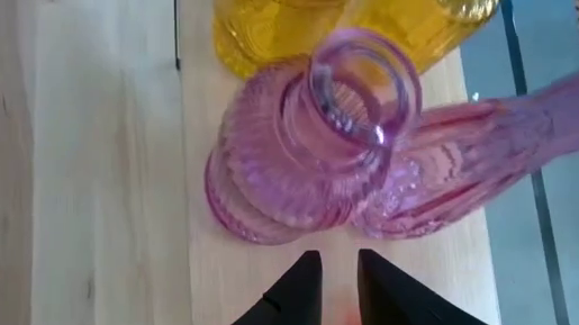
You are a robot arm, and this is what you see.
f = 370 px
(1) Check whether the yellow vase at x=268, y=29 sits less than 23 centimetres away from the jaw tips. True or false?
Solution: True
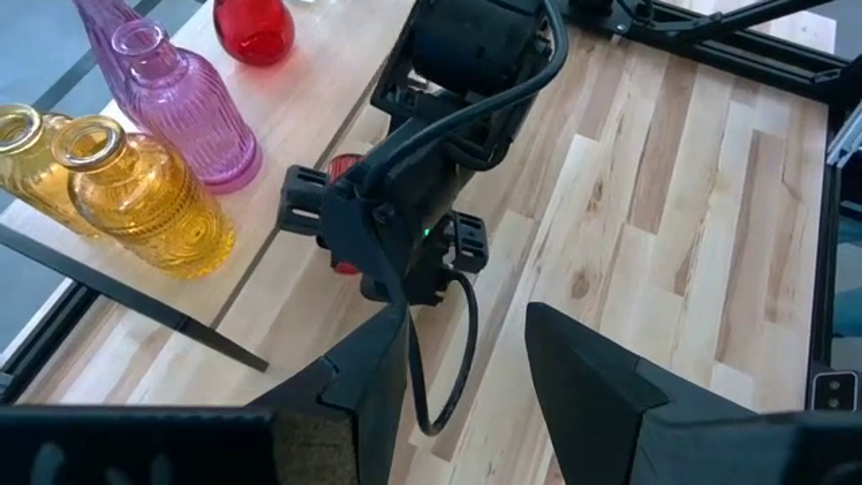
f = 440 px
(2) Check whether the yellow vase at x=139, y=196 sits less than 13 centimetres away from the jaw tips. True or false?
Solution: False
